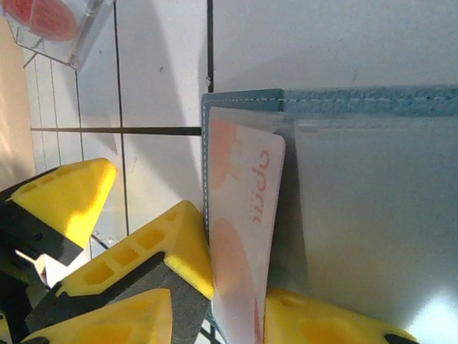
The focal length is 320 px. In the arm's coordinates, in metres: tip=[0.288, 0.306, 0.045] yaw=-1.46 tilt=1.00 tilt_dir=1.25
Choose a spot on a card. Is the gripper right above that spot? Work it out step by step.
Card: pixel (242, 224)
Spot straight below the gripper: (237, 295)
Error right in the picture ≈ 0.005 m
Error up in the picture ≈ 0.024 m
Picture right, in the arm's axes = (cos(yaw), sin(yaw)) = (cos(-1.46), sin(-1.46)) = (0.111, -0.994)
Picture up, in the arm's axes = (-sin(yaw), cos(yaw)) = (0.994, 0.111)
Move = error right × picture right + error up × picture up = 0.005 × (0.111, -0.994) + 0.024 × (0.994, 0.111) = (0.024, -0.002) m
New position = tip + move = (0.288, 0.306) + (0.024, -0.002) = (0.312, 0.304) m
Length of the move = √(0.024² + (-0.002)²) = 0.024 m
Lined up (within 0.02 m)? 0.024 ≥ 0.02, so no
